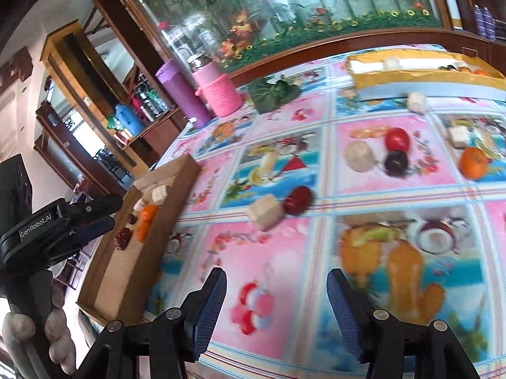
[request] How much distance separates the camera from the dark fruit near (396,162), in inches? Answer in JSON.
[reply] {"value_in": 6.6}
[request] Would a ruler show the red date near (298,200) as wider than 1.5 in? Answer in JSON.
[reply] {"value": false}
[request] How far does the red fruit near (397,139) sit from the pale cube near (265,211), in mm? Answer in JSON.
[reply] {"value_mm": 147}
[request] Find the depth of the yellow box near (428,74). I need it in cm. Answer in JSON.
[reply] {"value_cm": 19.3}
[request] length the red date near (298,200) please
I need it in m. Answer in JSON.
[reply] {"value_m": 0.032}
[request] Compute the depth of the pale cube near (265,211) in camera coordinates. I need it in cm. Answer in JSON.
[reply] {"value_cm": 19.0}
